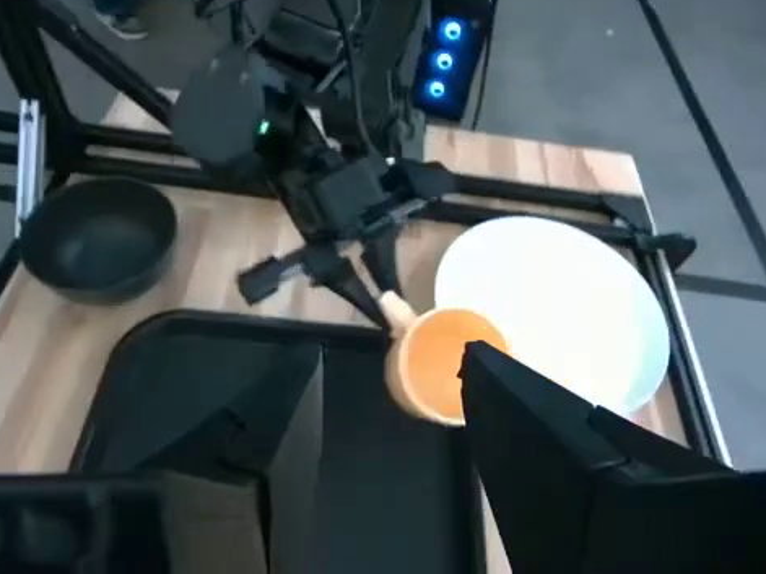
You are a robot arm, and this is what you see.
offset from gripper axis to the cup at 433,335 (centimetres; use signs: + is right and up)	[4.8, -12.2]
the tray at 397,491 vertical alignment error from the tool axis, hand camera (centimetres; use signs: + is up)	-29.0
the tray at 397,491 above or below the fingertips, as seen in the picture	below
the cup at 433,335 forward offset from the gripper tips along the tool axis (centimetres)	25.9
